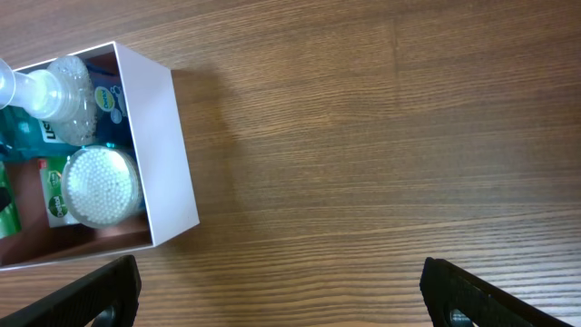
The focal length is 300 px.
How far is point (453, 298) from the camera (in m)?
0.079
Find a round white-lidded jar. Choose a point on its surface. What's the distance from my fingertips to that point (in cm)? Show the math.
Where the fingertips would meet: pixel (287, 270), depth ~ 9.5 cm
Round white-lidded jar: pixel (102, 184), depth ~ 28.4 cm
Forward = object depth - fingertip depth = 28.4 - 9.5 = 18.9 cm
Right of the fingertips ~ -18.0 cm
Down from the fingertips ~ -1.3 cm
Total distance = sqrt(forward**2 + right**2 + down**2) = sqrt(18.9**2 + (-18.0)**2 + (-1.3)**2) = 26.1 cm
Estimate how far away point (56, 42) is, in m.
0.378
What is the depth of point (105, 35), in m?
0.367
